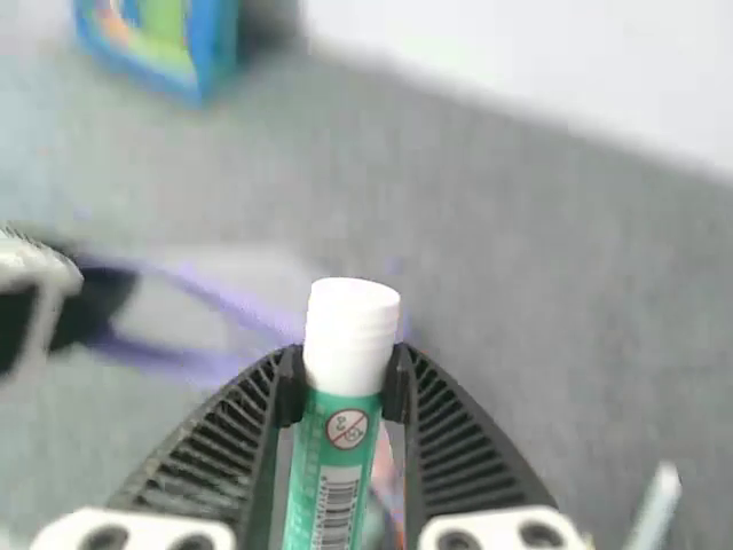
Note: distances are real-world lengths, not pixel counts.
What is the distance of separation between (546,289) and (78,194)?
16.87 inches

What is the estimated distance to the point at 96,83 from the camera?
1.922 ft

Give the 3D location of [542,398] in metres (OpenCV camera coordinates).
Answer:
(0.110, 0.082, 0.347)

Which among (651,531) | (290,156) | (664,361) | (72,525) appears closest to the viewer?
(72,525)

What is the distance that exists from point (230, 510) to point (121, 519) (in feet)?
0.050

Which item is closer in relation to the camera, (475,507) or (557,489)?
(475,507)

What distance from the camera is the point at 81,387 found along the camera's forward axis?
37.1 cm

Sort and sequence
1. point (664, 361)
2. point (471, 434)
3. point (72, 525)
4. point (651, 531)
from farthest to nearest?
point (664, 361) > point (651, 531) > point (471, 434) > point (72, 525)

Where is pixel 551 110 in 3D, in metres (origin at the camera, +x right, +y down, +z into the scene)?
(0.166, -0.158, 0.496)

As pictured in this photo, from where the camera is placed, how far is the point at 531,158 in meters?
0.478

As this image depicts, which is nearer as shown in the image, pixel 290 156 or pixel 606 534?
pixel 606 534

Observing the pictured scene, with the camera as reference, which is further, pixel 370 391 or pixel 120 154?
pixel 120 154

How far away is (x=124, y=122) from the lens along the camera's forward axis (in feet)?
1.778

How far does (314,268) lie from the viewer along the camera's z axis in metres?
0.420

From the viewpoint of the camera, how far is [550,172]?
18.39 inches

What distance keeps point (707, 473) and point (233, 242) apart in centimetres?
37.7

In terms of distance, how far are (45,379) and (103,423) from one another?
64 millimetres

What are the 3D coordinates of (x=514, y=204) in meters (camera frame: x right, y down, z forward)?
(0.119, -0.062, 0.447)

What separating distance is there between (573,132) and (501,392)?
27.9 centimetres

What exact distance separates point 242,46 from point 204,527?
2.062 feet

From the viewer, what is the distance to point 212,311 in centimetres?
40.2

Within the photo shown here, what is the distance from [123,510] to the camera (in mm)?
75

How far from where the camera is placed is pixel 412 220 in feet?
1.457
